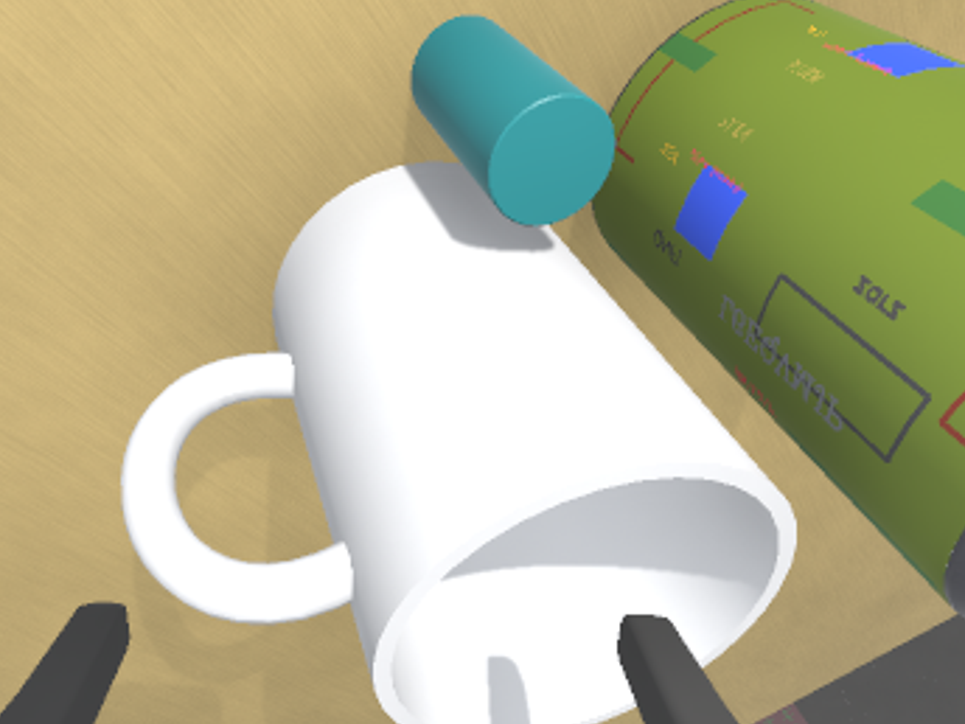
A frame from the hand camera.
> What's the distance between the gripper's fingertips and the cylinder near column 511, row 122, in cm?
8.2 cm.
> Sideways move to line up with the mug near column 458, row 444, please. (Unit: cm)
1.2 cm to the right.
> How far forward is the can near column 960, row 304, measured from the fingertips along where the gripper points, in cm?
1.6 cm.
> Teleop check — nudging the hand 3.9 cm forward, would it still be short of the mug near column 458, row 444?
No.
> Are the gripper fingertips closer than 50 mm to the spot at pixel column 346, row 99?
No.
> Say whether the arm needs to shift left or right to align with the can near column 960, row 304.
Right.
